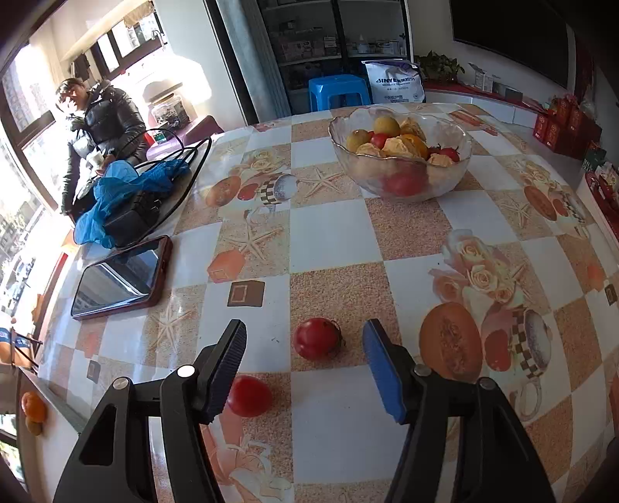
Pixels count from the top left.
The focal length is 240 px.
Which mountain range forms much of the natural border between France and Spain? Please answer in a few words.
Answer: The Pyrenees
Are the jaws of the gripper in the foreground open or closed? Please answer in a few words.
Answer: They are open.
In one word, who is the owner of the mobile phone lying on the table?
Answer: Unknown
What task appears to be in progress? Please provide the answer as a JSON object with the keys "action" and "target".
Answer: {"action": "pick up", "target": "small red round fruit on the table"}
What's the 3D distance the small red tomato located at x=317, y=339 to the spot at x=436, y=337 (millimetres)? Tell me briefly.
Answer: About 69 millimetres.
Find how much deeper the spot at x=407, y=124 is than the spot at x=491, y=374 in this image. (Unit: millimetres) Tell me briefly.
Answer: Depth difference is 91 millimetres.
